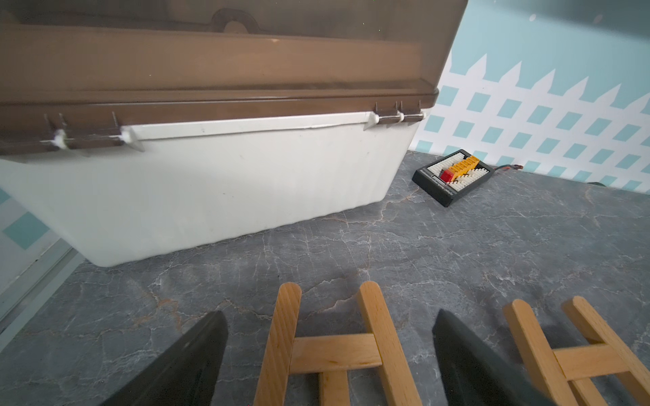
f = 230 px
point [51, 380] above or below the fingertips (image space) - Below.
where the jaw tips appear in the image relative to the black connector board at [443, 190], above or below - Below.
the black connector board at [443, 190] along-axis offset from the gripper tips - 22.9 centimetres.
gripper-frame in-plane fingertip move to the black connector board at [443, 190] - Right by 16.4 centimetres, down by 5.1 centimetres.
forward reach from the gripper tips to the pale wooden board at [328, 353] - 3.2 centimetres.
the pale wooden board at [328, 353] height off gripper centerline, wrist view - Down by 7.2 centimetres.
